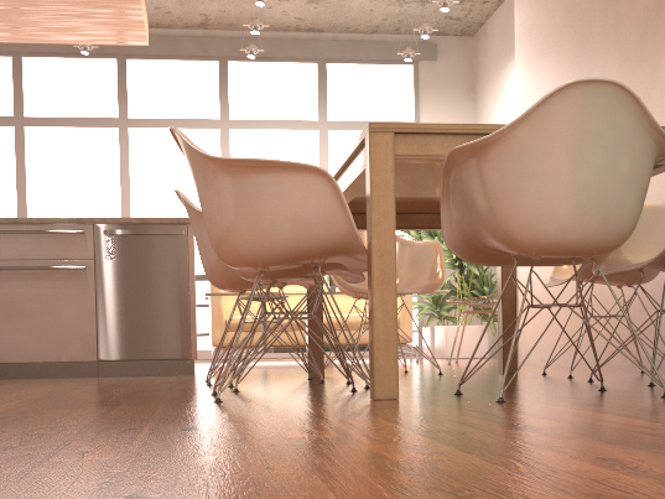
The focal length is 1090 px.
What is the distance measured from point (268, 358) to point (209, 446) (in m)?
9.62

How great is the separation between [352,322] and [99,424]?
727 centimetres

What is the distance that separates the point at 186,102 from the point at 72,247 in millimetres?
5505

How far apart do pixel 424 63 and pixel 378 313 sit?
8.97m

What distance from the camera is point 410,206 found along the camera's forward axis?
501cm

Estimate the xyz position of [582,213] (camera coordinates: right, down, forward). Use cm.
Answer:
(69, -10, 303)

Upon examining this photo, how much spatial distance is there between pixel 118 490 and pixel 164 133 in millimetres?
10405

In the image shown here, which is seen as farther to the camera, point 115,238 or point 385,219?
point 115,238

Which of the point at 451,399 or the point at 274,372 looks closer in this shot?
the point at 451,399

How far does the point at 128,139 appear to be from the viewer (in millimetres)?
11427

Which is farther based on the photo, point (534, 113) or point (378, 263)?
point (378, 263)

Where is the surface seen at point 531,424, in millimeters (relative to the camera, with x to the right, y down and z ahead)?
(402, 351, 2169)

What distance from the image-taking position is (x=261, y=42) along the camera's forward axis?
38.2 feet

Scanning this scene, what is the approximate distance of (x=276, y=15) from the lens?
11164mm

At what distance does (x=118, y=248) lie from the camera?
6256 millimetres

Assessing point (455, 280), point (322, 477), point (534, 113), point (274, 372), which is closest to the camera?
point (322, 477)

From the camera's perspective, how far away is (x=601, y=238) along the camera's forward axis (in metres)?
3.07

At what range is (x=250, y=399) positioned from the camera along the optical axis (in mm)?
3396

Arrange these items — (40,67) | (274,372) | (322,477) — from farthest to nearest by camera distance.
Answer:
1. (40,67)
2. (274,372)
3. (322,477)

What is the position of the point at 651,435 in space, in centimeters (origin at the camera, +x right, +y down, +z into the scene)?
(56, 32, 187)

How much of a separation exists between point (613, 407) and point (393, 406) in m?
0.58

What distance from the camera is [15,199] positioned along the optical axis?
11.2 m

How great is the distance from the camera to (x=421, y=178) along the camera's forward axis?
13.8 feet
